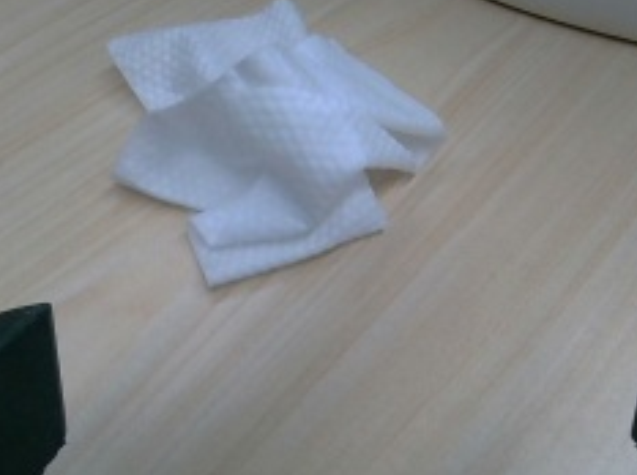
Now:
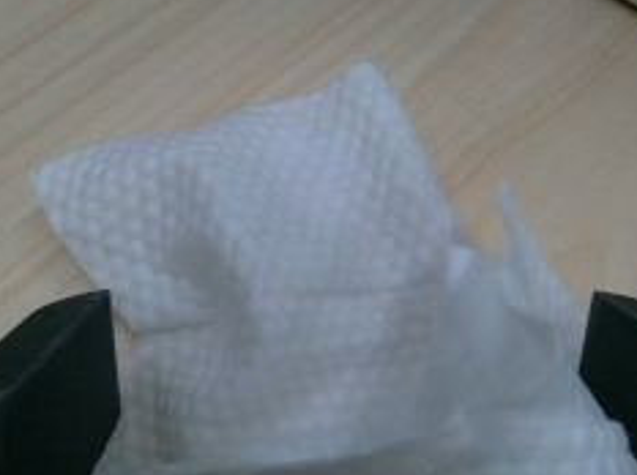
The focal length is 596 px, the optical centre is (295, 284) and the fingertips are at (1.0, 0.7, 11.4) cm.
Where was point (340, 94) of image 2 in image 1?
[269, 13]
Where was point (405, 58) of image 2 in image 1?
[318, 6]
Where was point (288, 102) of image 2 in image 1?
[242, 18]
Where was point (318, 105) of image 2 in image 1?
[258, 19]
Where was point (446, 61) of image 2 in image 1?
[341, 8]
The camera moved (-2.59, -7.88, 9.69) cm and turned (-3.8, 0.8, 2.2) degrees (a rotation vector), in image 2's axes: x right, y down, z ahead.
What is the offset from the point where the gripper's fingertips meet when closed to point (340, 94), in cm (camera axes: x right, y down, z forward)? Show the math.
In image 1: (269, 13)
Lens distortion: small
Corrected for the turn = (269, 13) rotated by (3.8, -0.8, -2.2) degrees = (248, -35)
Parallax in y = -35 - 94 = -129 px
Pixels from centre = -35 - 284 = -319 px
Depth = (focal length * move down - pixels from centre * move ahead) / parallax = (596 * (-7.88) - (-319) * 9.69) / (-129) = (-4696.48 - (-3091.11)) / (-129) = -1605.37 / (-129) = 12.4 cm
Right of the camera = (x - centre x) * depth / focal length = (340 - 295) * 12.4 / 596 = 0.9 cm
Down from the camera = (y - centre y) * depth / focal length = (94 - 284) * 12.4 / 596 = -4.0 cm
Offset = (right, down, depth) - fingertips = (0.9, -4.0, 12.4) - (1.0, 0.7, 11.4) = (-0.1, -4.7, 1.0) cm
Between the fingers? no
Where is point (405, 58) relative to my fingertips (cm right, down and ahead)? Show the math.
In image 1: (318, 6)
Lens distortion: small
Corrected for the turn = (318, 6) rotated by (3.8, -0.8, -2.2) degrees = (298, -44)
Parallax in x = 298 - 405 = -107 px
Pixels from centre = 298 - 295 = 3 px
Depth = (focal length * move right - pixels from centre * move ahead) / parallax = (596 * (-2.59) - 3 * 9.69) / (-107) = (-1543.64 - 29.07) / (-107) = -1572.71 / (-107) = 14.7 cm
Right of the camera = (x - centre x) * depth / focal length = (405 - 295) * 14.7 / 596 = 2.7 cm
Down from the camera = (y - centre y) * depth / focal length = (58 - 284) * 14.7 / 596 = -5.6 cm
Offset = (right, down, depth) - fingertips = (2.7, -5.6, 14.7) - (1.0, 0.7, 11.4) = (1.7, -6.3, 3.3) cm
Between the fingers? no
